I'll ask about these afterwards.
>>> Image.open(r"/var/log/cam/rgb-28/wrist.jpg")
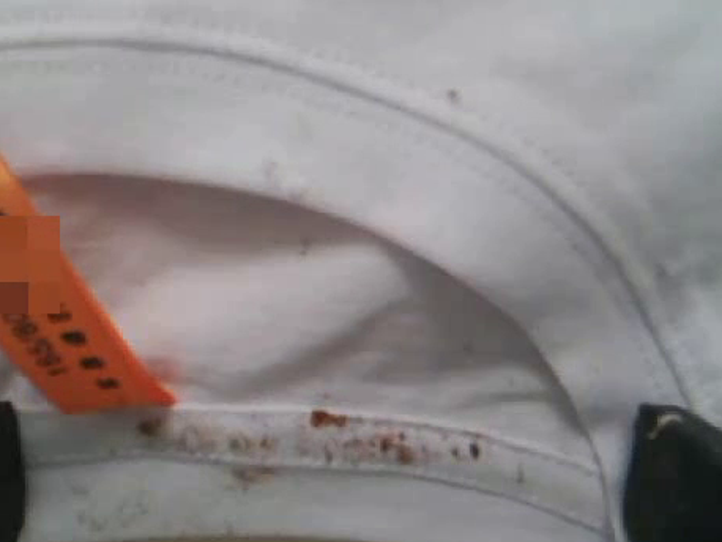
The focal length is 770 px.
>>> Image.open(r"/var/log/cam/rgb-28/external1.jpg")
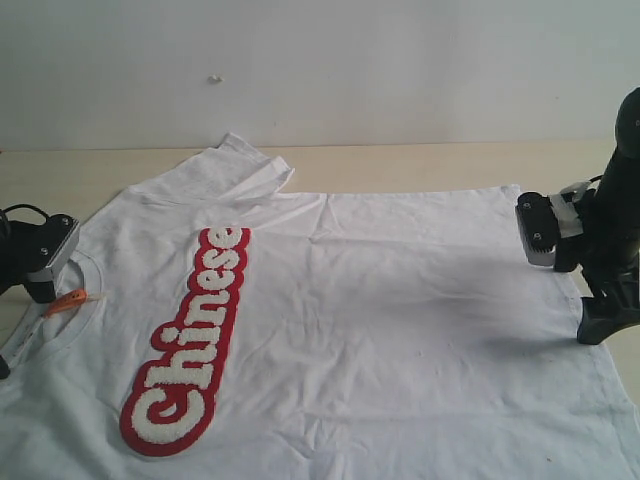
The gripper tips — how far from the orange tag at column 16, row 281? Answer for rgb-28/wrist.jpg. My estimate: 2.1 inches.
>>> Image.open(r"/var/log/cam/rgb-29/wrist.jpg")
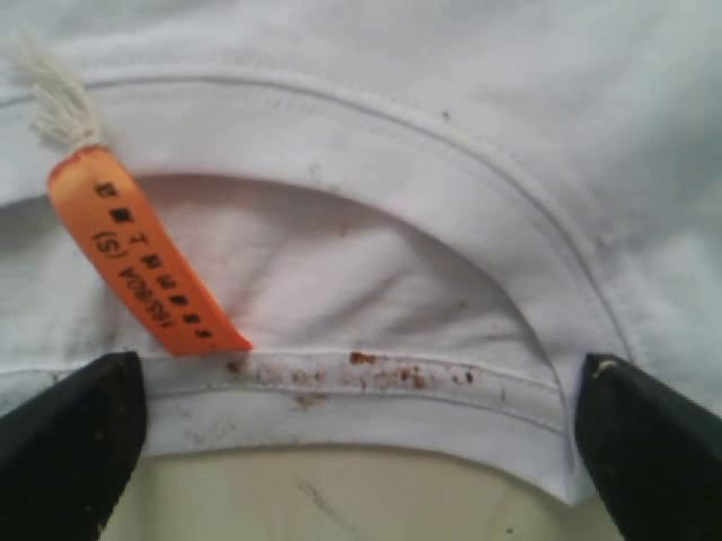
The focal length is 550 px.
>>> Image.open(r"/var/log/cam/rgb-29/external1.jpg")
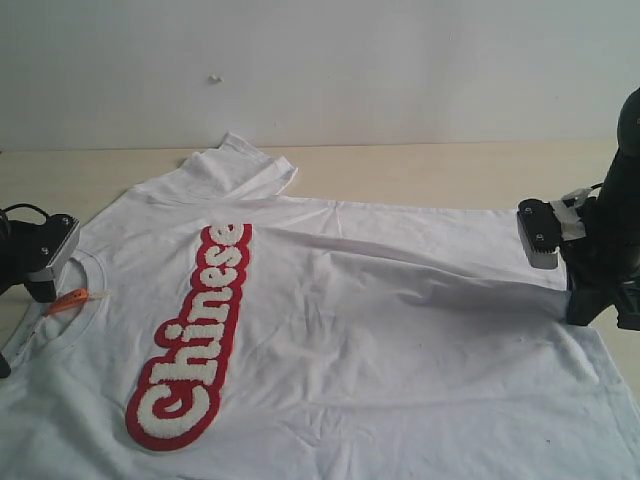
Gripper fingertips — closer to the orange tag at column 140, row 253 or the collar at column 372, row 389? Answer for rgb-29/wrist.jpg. It would be the collar.
